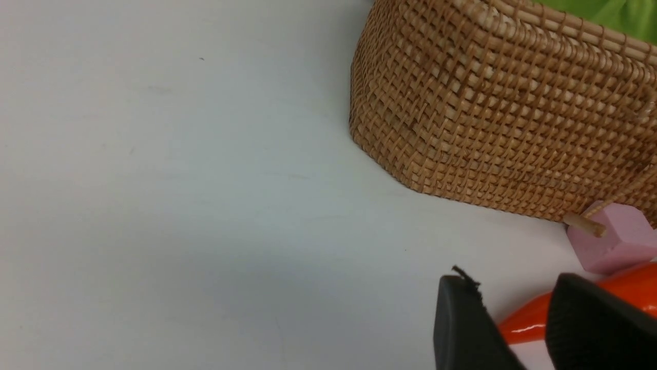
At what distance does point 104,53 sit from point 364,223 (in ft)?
0.69

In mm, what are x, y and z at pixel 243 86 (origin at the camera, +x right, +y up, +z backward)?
(-64, 76, -336)

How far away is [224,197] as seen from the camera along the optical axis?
0.854 ft

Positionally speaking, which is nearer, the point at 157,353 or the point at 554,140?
the point at 157,353

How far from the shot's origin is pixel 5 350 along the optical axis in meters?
0.18

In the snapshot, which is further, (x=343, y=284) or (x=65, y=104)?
(x=65, y=104)

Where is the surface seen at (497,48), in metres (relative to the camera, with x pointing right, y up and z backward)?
(0.085, 0.073, -0.239)

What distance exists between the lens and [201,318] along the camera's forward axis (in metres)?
0.21

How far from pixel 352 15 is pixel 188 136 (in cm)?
26.2

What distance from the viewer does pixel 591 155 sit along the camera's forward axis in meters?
0.29

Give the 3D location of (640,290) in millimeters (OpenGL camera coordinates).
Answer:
(178, -58, -268)

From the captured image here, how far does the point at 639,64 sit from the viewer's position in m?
0.25

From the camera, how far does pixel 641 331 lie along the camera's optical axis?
0.287 feet

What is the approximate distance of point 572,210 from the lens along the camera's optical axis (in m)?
0.32

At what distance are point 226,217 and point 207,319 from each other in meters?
0.06

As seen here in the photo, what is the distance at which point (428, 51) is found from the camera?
0.861 ft

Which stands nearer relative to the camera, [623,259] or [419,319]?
[419,319]

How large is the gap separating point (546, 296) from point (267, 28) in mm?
303

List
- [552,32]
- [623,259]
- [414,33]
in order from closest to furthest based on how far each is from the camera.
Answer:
[552,32] < [414,33] < [623,259]

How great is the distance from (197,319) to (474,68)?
0.615 feet

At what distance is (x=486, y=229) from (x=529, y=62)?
4.44 inches

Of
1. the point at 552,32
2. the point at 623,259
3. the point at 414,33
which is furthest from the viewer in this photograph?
the point at 623,259

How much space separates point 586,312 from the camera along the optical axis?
0.10 meters
